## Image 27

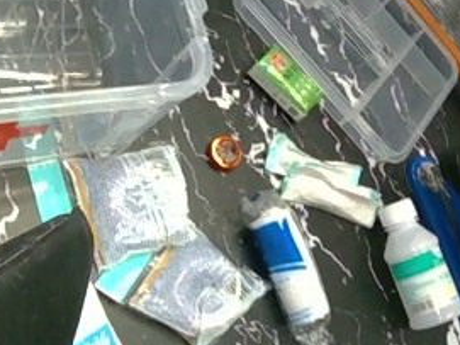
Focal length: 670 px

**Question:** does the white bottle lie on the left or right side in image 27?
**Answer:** right

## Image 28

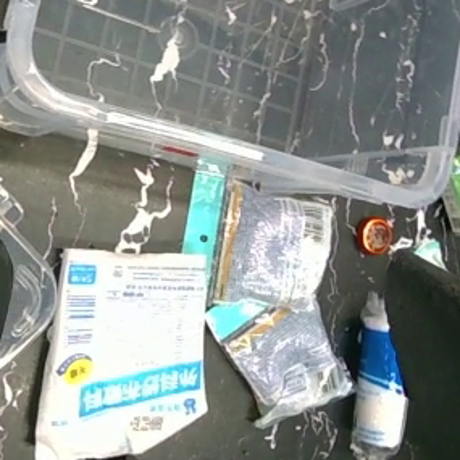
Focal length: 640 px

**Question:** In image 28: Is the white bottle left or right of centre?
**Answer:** right

